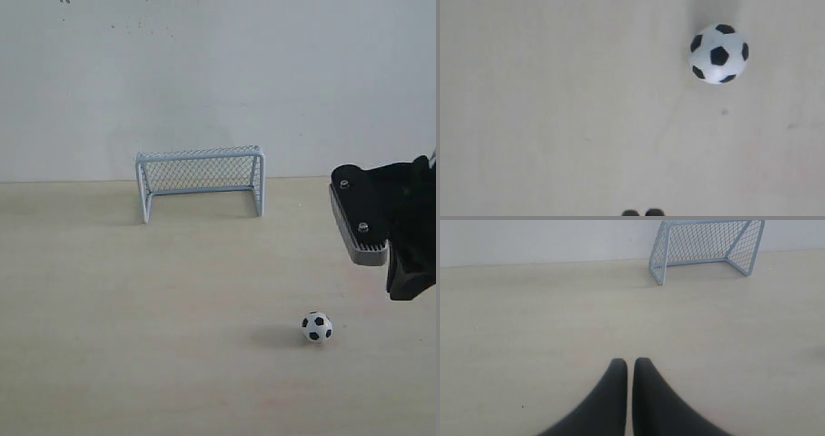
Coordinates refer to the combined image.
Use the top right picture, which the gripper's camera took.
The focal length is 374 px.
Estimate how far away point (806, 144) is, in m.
0.27
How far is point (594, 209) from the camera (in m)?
0.26
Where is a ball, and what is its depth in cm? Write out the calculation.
Pixel: (718, 53)
Opposite edges: (696, 75), (738, 33)
Apparent span = √((738 − 696)² + (75 − 33)²) = 59 px
Physical span ≈ 3.2 cm
Distance from the camera = focal length × physical span ÷ apparent span = 374 × 3.2 ÷ 59 = 20.3 cm
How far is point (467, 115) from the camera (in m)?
0.23
